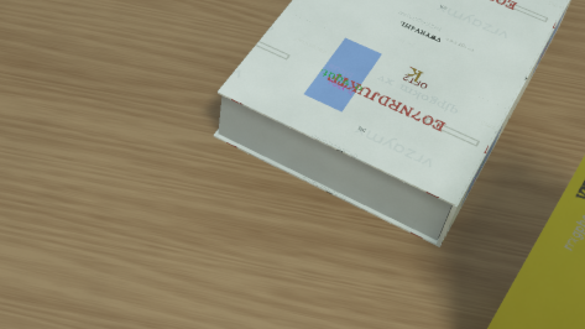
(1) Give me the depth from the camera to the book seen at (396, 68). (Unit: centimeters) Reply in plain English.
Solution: By my estimate, the book seen at (396, 68) is 48.4 centimeters from the camera.
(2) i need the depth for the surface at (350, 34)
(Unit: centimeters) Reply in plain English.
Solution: The camera is separated from the surface at (350, 34) by 49.5 centimeters.
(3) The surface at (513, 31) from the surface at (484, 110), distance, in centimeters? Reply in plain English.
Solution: The estimated distance from the surface at (484, 110) to the surface at (513, 31) is 6.0 centimeters.
